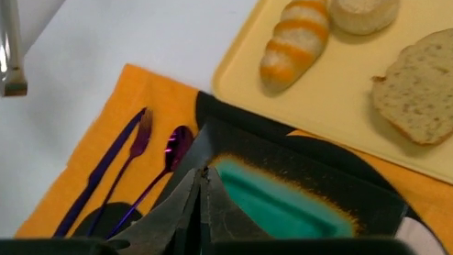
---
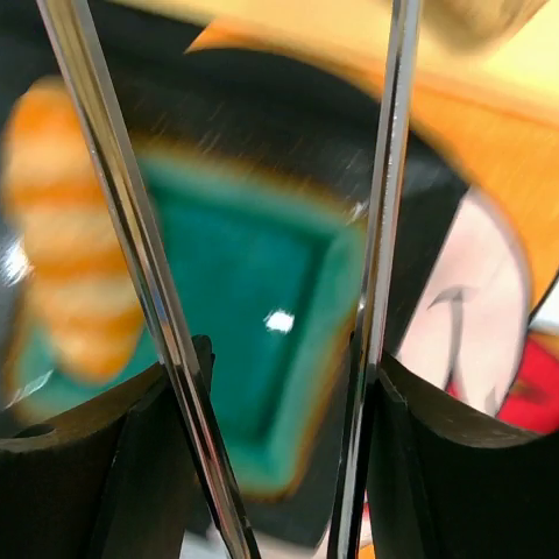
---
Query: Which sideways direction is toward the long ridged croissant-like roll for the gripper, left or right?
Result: left
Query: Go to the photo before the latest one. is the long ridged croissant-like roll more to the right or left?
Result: right
